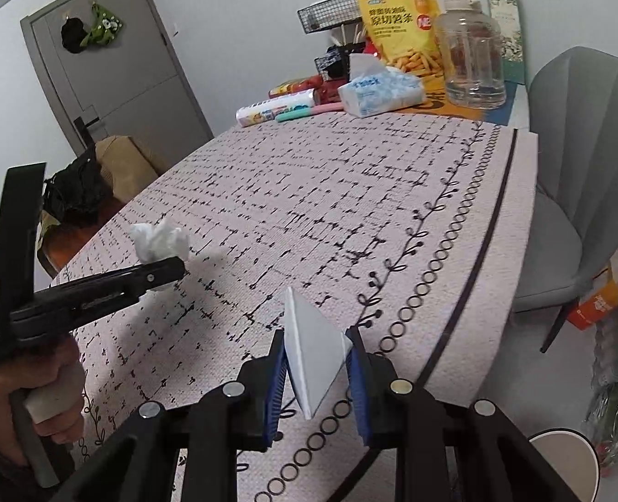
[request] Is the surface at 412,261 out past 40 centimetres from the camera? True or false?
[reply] false
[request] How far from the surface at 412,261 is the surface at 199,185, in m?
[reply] around 0.373 metres
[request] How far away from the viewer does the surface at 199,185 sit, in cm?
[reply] around 43.9 centimetres
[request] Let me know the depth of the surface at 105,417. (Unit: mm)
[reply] around 164 millimetres
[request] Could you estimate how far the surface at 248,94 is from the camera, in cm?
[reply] around 133.6 centimetres
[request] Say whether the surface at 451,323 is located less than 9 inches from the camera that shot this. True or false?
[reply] true
